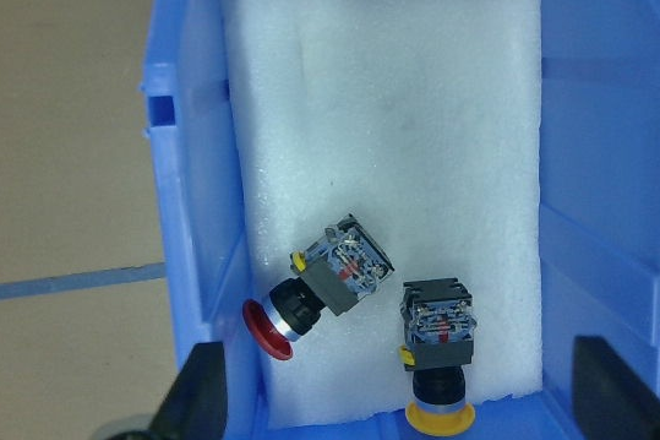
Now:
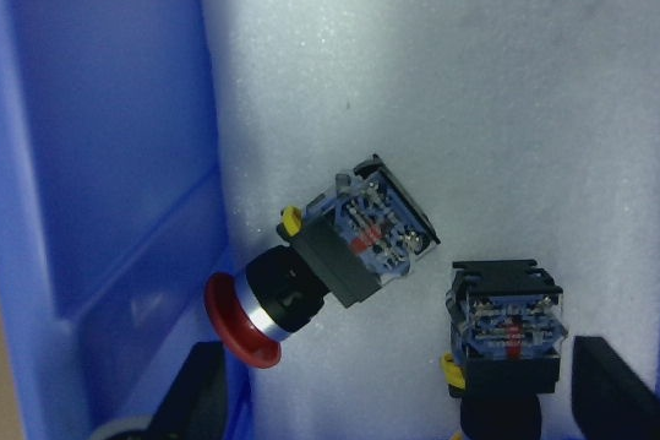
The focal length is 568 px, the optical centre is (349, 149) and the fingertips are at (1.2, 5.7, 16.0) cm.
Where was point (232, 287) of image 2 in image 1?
[261, 307]
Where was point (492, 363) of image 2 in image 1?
[431, 346]
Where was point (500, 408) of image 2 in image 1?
[437, 377]
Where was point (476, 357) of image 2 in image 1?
[420, 343]
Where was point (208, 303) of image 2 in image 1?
[246, 318]
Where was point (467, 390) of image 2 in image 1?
[416, 365]
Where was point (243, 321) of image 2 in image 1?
[270, 329]
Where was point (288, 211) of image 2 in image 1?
[296, 255]
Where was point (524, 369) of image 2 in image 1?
[451, 349]
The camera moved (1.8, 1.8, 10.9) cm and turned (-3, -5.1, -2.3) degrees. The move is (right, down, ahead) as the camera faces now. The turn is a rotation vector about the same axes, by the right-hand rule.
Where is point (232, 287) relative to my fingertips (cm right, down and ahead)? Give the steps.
In image 1: (261, 307)
Lens distortion: small
Without the rotation = (261, 307) rotated by (3, 5.1, 2.3) degrees = (307, 271)
Disparity in x = 307 - 232 = 75 px
Pixels from centre = 307 - 349 = -42 px
Depth = (focal length * move right - pixels from centre * move ahead) / disparity = (568 * 1.8 - (-42) * 10.9) / 75 = (1022.4 - (-457.8)) / 75 = 1480.2 / 75 = 19.7 cm
Right of the camera = (x - centre x) * depth / focal length = (232 - 349) * 19.7 / 568 = -4.1 cm
Down from the camera = (y - centre y) * depth / focal length = (287 - 149) * 19.7 / 568 = 4.8 cm
From the fingertips = (right, down, depth) - fingertips = (-4.1, 4.8, 19.7) - (1.2, 5.7, 16.0) = (-5.3, -0.9, 3.7) cm
Would closing now pinch that exact spot? no
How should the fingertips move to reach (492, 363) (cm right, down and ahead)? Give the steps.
In image 1: (431, 346)
Lens distortion: small
Without the rotation = (431, 346) rotated by (3, 5.1, 2.3) degrees = (474, 320)
Disparity in y = 320 - 363 = -43 px
Pixels from centre = 320 - 149 = 171 px
Depth = (focal length * move down - pixels from centre * move ahead) / disparity = (568 * 1.8 - 171 * 10.9) / (-43) = (1022.4 - 1863.9) / (-43) = -841.5 / (-43) = 19.6 cm
Right of the camera = (x - centre x) * depth / focal length = (492 - 349) * 19.6 / 568 = 4.9 cm
Down from the camera = (y - centre y) * depth / focal length = (363 - 149) * 19.6 / 568 = 7.4 cm
From the fingertips = (right, down, depth) - fingertips = (4.9, 7.4, 19.6) - (1.2, 5.7, 16.0) = (3.7, 1.7, 3.6) cm
Would closing now pinch that exact spot? no
